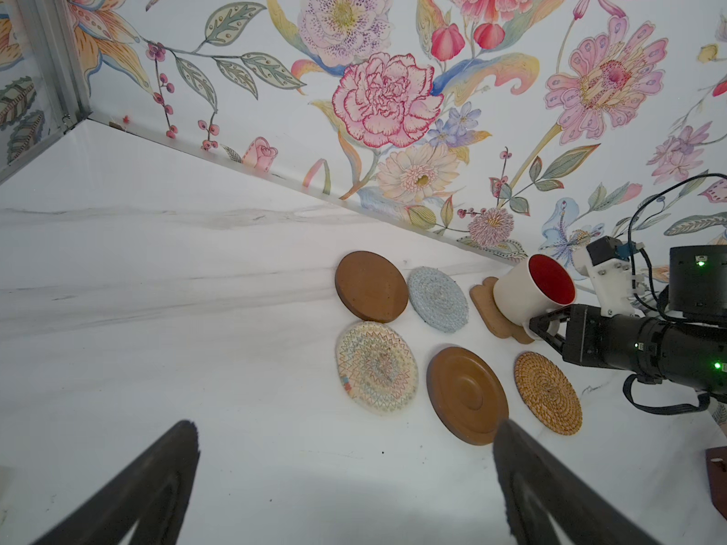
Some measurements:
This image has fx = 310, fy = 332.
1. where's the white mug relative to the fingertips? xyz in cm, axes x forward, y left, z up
(34.9, -25.9, 1.4)
